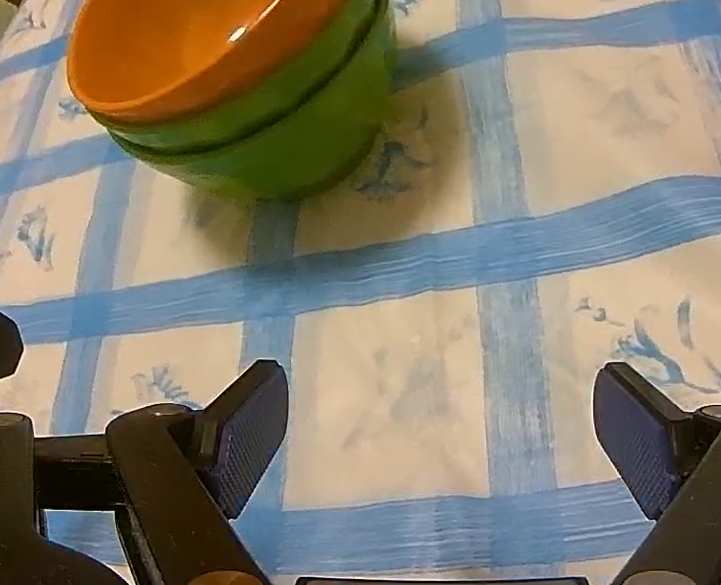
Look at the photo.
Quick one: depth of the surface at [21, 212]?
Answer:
45.3 cm
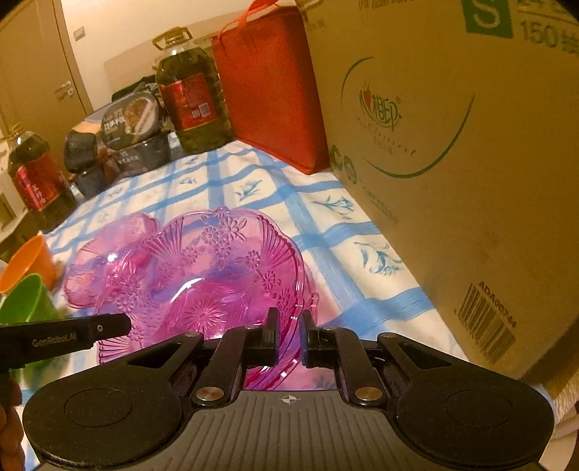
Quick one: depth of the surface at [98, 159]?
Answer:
59.7 cm
